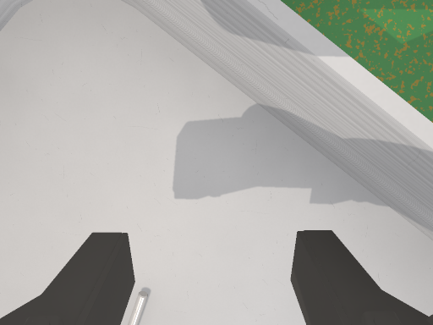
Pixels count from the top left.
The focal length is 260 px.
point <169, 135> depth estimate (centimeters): 12.4
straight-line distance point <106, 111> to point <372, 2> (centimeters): 13.2
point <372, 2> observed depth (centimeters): 11.6
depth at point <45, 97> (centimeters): 12.5
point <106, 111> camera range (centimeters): 12.5
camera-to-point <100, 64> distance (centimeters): 12.2
